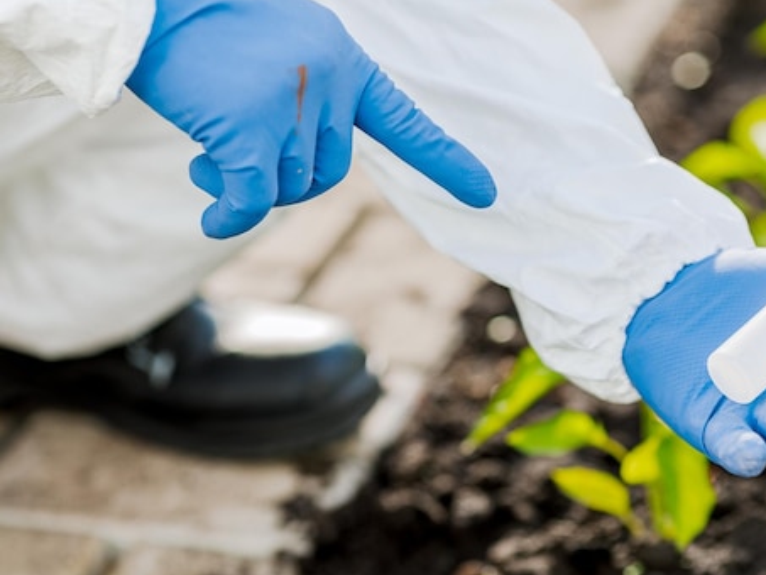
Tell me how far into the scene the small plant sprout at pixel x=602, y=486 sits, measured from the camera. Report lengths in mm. 1294 millimeters
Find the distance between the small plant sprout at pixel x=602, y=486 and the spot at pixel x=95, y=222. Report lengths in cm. 35.3 centimeters
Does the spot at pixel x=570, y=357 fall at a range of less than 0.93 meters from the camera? No
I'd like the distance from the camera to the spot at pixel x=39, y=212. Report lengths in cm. 140.4 centimeters
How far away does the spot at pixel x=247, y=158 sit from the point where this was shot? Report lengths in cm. 106.4 centimeters
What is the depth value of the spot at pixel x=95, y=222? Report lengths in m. 1.396 meters
